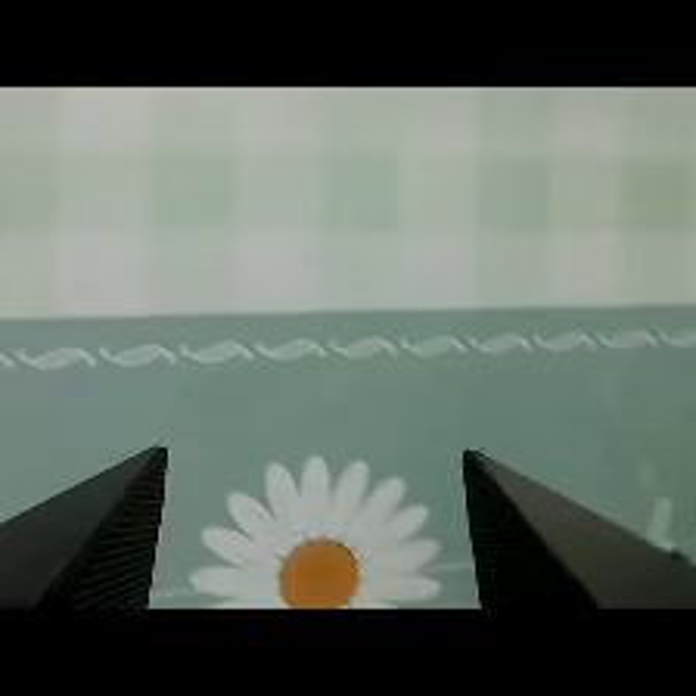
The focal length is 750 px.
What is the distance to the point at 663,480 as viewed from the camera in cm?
38.8

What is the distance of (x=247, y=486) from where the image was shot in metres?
0.345

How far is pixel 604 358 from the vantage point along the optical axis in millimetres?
381

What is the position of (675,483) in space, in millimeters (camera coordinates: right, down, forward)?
(183, 64, 389)

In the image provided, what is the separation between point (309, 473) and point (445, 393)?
0.254ft

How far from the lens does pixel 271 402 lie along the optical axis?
34.8cm

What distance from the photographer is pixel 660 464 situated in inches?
15.27

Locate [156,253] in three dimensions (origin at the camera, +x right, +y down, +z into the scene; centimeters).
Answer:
(-7.6, -4.8, 33.8)

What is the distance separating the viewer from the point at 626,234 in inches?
15.06

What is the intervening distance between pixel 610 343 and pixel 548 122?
0.380ft

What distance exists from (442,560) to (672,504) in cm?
12.9

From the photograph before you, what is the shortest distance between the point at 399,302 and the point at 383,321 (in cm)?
1.2

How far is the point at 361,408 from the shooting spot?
357 millimetres

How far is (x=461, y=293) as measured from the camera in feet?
1.202

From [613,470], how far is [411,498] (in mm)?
109

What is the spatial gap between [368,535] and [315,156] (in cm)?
18.2

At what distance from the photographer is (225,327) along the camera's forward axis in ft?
1.130

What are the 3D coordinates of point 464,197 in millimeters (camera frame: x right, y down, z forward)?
(69, -80, 366)
